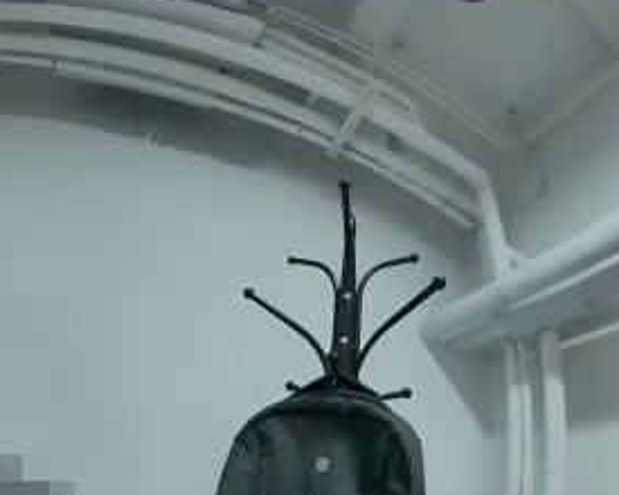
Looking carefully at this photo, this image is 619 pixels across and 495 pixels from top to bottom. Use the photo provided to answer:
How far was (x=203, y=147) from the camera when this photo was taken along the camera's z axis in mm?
1782

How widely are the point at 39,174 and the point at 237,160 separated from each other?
967 mm

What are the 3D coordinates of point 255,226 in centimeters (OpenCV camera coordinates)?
(-24.9, -10.5, 162.7)

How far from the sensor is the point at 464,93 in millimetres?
2079

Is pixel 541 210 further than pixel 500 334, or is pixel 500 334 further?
pixel 541 210

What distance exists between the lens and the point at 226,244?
1503mm

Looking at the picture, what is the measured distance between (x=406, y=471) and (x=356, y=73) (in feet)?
5.84

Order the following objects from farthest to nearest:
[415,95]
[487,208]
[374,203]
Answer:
[374,203], [415,95], [487,208]

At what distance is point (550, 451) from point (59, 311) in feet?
6.64

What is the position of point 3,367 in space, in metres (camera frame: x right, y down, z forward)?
(-1.053, 0.338, 0.831)

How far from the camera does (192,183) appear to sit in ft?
5.30

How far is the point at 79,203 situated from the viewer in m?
1.32

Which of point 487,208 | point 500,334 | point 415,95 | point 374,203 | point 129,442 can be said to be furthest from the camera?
point 374,203

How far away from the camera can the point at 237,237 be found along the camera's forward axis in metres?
1.55

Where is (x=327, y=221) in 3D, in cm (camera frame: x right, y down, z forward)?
(9.5, -13.6, 185.1)

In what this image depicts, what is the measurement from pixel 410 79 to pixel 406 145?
0.35 meters

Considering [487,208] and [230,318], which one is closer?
[230,318]

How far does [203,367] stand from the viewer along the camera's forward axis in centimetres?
114.6

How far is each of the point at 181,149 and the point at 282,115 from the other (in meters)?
0.53

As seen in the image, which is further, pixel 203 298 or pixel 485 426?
pixel 485 426

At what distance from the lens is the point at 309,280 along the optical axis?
159.0cm

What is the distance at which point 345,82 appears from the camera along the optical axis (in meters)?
1.63

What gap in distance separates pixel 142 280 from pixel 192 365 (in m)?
0.40
